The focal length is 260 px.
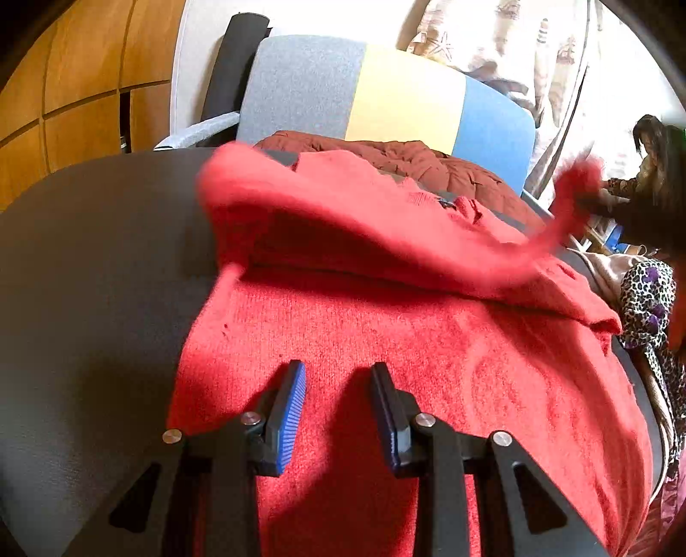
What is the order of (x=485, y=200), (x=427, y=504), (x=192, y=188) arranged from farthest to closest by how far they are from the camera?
1. (x=485, y=200)
2. (x=192, y=188)
3. (x=427, y=504)

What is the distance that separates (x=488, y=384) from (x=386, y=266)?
9.4cm

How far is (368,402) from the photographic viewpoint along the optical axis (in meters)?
0.112

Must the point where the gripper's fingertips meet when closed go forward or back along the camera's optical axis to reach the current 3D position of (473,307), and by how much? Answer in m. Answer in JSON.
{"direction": "forward", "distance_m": 0.039}

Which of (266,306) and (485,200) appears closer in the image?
(266,306)

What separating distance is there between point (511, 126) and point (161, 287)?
3.865ft

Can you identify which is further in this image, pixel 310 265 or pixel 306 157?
pixel 306 157

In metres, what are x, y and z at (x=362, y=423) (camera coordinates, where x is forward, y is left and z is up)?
(0.105, -0.011, -0.054)

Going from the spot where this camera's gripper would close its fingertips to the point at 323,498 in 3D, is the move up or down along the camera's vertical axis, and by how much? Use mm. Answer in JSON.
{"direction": "down", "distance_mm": 44}

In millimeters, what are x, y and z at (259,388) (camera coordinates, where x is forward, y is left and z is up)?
(106, 34, -39)

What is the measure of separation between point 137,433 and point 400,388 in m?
0.128

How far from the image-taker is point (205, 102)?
28.68 inches

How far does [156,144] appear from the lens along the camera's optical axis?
2.873ft

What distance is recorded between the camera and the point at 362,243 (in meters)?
0.148

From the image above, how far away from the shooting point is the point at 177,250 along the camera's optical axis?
0.170 meters

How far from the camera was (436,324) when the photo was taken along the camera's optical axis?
0.152 metres

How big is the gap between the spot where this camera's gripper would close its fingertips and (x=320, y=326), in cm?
2.3

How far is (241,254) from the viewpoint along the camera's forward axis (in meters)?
0.149

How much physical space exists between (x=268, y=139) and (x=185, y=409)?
0.628 m

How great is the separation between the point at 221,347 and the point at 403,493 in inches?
4.12

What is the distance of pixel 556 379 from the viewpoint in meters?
0.134

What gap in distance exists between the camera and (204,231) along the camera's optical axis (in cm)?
19.1

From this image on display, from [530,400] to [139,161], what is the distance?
54.7cm

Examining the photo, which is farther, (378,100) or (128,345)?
(378,100)

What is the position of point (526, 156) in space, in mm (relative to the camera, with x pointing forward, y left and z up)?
(759, -772, 580)

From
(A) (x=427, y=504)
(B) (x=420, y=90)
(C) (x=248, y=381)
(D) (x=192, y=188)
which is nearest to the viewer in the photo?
(A) (x=427, y=504)

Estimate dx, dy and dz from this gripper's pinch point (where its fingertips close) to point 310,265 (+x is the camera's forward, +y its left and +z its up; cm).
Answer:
(3.1, 1.6, 5.5)
